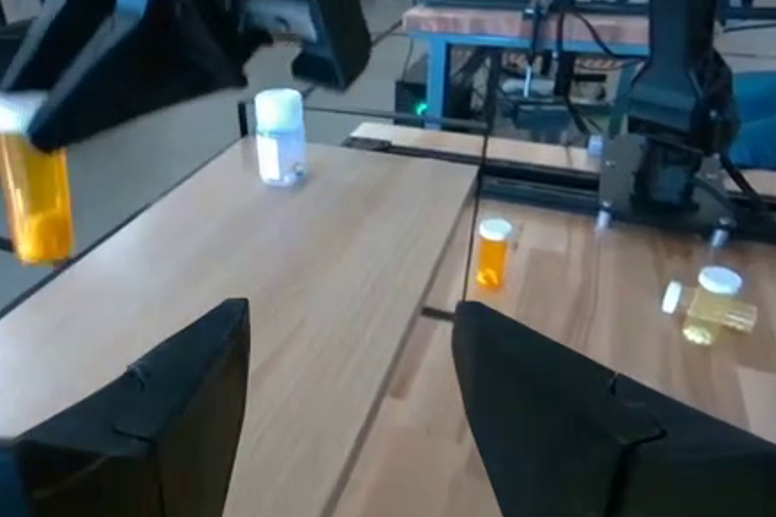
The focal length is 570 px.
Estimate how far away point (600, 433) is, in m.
0.063
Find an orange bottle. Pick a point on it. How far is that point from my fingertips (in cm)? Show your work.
Where the fingertips would meet: pixel (363, 328), depth ~ 11.0 cm
Orange bottle: pixel (32, 186), depth ~ 22.6 cm
Ahead = object depth - fingertip depth = 22.6 - 11.0 = 11.6 cm
Right of the fingertips ~ -12.1 cm
Down from the fingertips ~ -3.6 cm
Straight-line distance = sqrt(ahead**2 + right**2 + down**2) = sqrt(11.6**2 + (-12.1)**2 + (-3.6)**2) = 17.1 cm
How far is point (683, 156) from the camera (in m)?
0.569
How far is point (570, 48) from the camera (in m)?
1.459
